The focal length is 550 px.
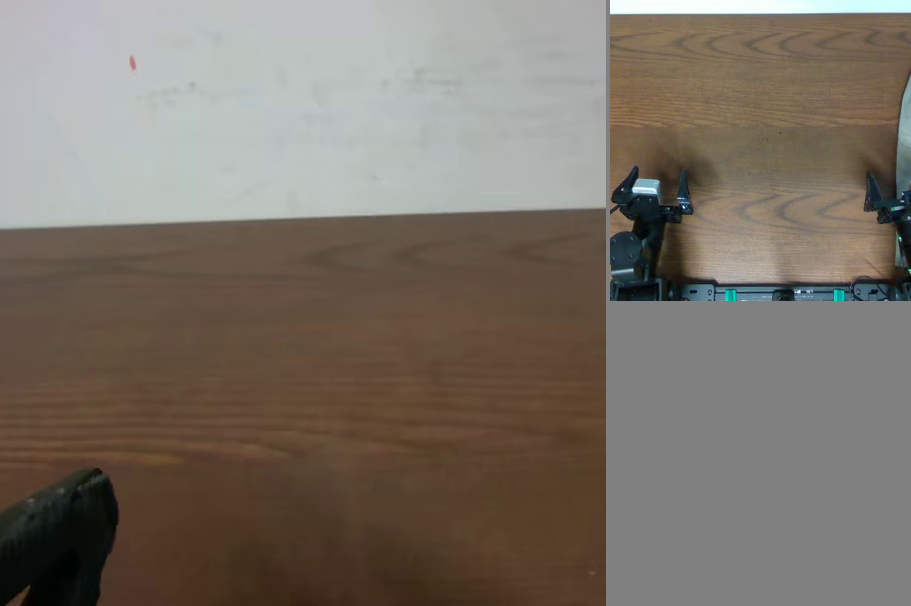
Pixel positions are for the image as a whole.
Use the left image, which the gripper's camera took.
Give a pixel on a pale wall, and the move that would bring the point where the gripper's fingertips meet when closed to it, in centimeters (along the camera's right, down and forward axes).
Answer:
[372,101], offset (5.9, -23.5, 44.7)

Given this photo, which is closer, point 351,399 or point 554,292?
point 351,399

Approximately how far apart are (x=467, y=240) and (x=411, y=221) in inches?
2.85

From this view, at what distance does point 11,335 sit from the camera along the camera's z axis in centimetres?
45.6

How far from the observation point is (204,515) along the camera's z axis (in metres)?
0.293

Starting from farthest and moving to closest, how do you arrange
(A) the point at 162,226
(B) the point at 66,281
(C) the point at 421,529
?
(A) the point at 162,226 > (B) the point at 66,281 > (C) the point at 421,529

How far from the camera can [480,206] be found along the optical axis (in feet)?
1.938

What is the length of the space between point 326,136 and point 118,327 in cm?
27.6

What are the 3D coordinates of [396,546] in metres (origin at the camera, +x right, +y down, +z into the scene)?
(0.046, 0.120, 0.265)

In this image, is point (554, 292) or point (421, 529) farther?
point (554, 292)

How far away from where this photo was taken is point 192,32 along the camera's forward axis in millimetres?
521

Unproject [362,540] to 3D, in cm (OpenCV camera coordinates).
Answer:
(3.0, 11.9, 27.0)

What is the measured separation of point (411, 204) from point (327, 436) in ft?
1.122

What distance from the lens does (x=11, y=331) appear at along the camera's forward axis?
18.22 inches

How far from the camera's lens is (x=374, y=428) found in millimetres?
333

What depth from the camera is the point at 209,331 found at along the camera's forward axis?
0.439 metres

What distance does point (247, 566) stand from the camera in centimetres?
26.5

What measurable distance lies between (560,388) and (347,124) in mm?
341
